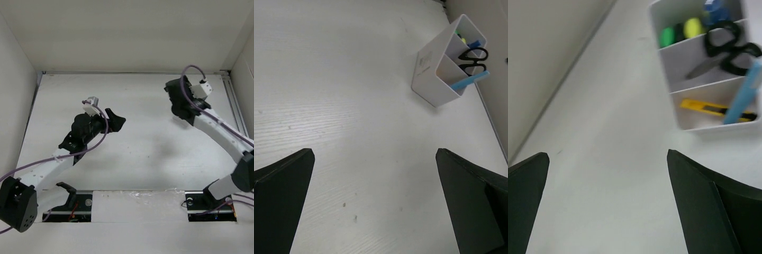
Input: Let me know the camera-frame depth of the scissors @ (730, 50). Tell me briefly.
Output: The depth of the scissors @ (730, 50) is 239 mm.
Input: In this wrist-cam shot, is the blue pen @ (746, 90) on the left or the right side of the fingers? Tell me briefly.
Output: The blue pen @ (746, 90) lies to the gripper's right.
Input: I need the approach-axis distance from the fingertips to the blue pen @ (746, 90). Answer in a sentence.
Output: The forward offset of the blue pen @ (746, 90) from the gripper's fingertips along the approach axis is 97 mm.
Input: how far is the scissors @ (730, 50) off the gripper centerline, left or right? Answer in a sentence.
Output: The sideways correction needed to align the end effector with the scissors @ (730, 50) is 139 mm to the right.
